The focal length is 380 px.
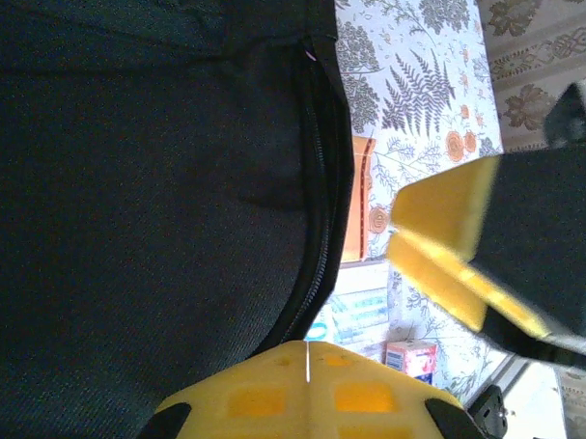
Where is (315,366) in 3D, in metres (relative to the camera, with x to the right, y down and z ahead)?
(0.005, 0.030, 0.076)

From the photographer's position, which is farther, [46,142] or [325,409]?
[46,142]

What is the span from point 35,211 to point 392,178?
0.31 meters

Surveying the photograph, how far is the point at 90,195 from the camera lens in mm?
187

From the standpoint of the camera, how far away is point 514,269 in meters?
0.10

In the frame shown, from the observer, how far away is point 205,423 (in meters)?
0.06

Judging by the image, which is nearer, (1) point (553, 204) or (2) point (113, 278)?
(1) point (553, 204)

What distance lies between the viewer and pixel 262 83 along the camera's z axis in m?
0.26

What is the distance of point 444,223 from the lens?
0.378ft

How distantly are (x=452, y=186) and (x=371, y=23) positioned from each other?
0.32 meters

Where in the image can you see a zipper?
[321,181]

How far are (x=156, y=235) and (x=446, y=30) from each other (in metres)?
0.45

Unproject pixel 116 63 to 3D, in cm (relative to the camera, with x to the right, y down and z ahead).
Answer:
(-9.5, -8.4, 20.3)

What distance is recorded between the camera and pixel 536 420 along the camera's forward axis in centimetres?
56.8

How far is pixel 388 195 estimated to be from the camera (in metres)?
0.38

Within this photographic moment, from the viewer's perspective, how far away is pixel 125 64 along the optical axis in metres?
0.21

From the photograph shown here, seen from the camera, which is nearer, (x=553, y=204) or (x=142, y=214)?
(x=553, y=204)
